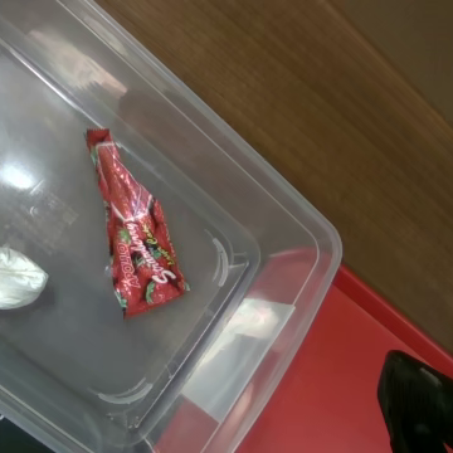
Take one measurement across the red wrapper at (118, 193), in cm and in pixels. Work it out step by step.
Real span ≈ 13.5 cm
Opposite edges: (97, 130), (157, 306)
Apparent span = sqrt((157 - 97)^2 + (306 - 130)^2) = 186 px
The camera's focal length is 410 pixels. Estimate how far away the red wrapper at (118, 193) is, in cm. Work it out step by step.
Depth = focal length * real span / apparent span = 410 * 13.5 / 186 = 29.8 cm
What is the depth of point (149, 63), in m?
0.23
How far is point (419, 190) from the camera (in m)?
0.42
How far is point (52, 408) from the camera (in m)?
0.26
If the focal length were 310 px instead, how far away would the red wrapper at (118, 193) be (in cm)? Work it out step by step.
Depth = focal length * real span / apparent span = 310 * 13.5 / 186 = 22.5 cm
